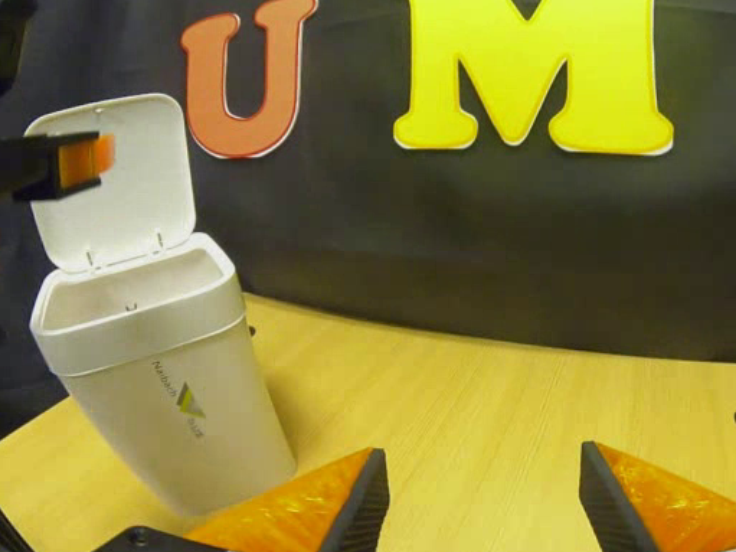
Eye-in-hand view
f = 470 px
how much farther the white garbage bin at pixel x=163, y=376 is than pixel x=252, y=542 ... 29 centimeters.
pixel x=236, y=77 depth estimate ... 70 centimeters.
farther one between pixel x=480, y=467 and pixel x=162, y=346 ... Pixel x=480, y=467.
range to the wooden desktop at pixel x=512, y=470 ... 45 centimeters.
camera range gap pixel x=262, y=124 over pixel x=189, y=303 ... 33 centimeters.
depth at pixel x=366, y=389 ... 64 centimeters.
